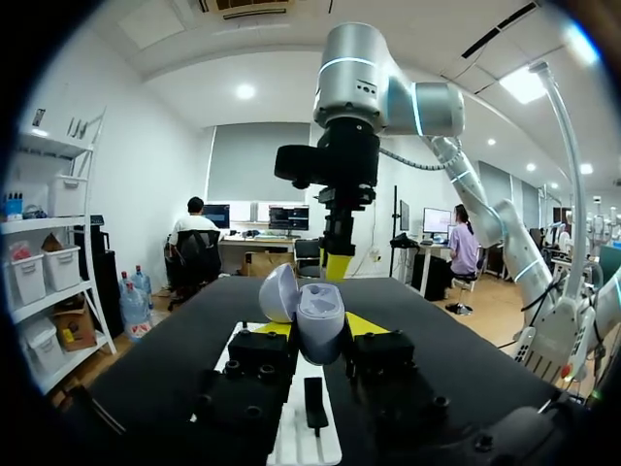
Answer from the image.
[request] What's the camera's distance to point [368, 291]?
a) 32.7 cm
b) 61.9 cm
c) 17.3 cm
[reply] b
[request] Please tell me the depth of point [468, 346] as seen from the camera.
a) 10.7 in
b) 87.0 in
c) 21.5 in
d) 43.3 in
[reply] a
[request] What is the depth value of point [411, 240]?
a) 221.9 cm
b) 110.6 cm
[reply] a
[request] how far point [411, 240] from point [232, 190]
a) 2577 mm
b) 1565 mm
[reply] a
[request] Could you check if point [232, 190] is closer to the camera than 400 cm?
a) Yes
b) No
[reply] a
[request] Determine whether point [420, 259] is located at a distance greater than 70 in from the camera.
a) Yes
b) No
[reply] a
